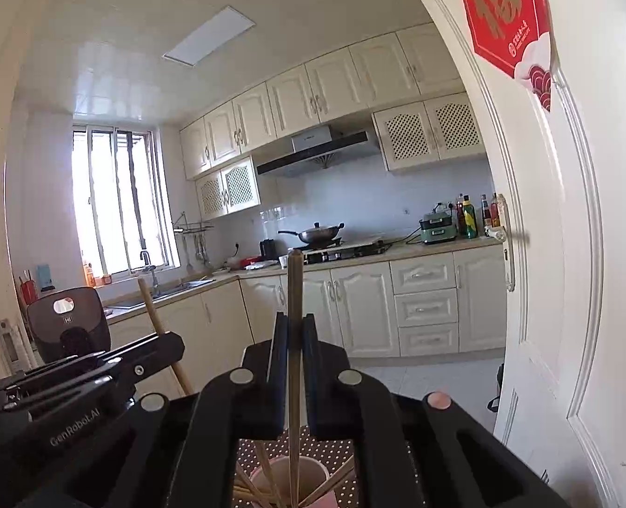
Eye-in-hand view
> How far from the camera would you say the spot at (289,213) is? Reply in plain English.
About 8.1 feet.
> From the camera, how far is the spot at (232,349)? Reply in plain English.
I'd say 6.6 feet.
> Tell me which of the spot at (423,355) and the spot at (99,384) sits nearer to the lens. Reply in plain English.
The spot at (99,384) sits closer.
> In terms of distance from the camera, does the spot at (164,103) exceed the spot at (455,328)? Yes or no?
yes
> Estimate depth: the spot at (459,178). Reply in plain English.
6.0 feet from the camera.
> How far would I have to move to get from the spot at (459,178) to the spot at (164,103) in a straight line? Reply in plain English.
Around 7.8 feet, point to point.
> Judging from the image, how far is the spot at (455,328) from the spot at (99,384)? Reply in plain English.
About 5.9 feet, straight-line.
